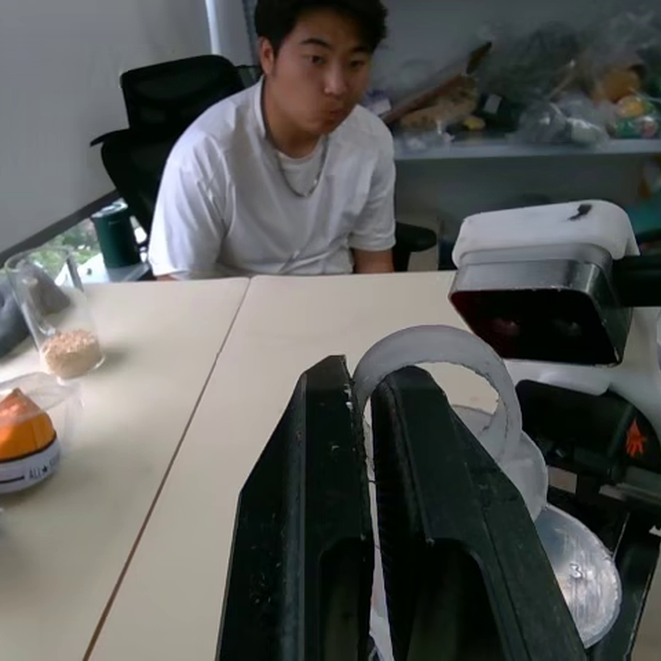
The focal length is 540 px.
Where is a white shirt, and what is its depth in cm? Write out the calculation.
Pixel: (229, 219)
Opposite edges: (163, 179), (394, 179)
Size in the image = 394 − 163 = 231 px
Physical size ≈ 40.9 cm
Distance from the camera = focal length × physical size / size in the image = 540 × 40.9 / 231 = 95.6 cm
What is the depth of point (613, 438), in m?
0.155
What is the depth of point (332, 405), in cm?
7.7
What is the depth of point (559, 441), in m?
0.162
